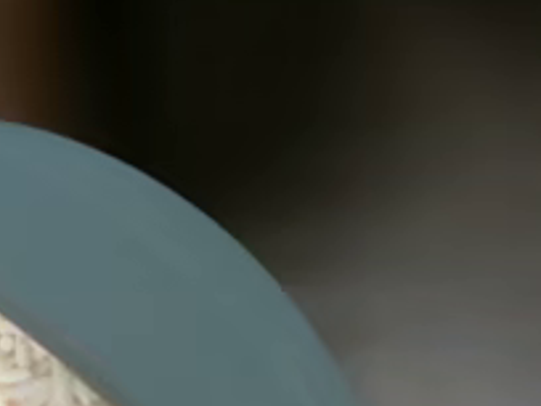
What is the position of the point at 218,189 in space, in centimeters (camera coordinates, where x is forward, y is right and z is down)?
(20.3, -1.1, -0.3)

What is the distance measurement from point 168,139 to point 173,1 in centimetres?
3.1

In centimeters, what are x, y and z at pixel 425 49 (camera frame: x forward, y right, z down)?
(18.9, 3.4, -3.3)

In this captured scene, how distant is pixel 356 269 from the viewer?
198mm

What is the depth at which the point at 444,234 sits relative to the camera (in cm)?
19.3

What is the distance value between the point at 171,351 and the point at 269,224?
0.14 metres

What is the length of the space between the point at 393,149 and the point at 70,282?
135mm

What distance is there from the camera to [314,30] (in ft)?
0.64

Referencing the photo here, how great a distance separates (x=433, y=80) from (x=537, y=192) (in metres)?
0.03

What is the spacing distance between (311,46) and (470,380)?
0.279 feet

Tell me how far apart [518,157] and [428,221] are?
0.03 meters

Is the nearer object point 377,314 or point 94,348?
point 94,348

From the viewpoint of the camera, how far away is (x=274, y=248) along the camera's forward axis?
0.20 meters

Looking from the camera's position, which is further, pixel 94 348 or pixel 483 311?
pixel 483 311

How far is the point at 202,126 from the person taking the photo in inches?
7.97

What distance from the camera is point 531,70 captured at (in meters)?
0.18

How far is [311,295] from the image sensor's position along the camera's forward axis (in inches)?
7.92

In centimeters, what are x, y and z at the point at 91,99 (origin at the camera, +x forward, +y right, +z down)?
(20.8, -4.1, -2.4)

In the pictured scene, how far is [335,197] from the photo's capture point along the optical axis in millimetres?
197

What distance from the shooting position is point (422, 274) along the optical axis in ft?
0.64
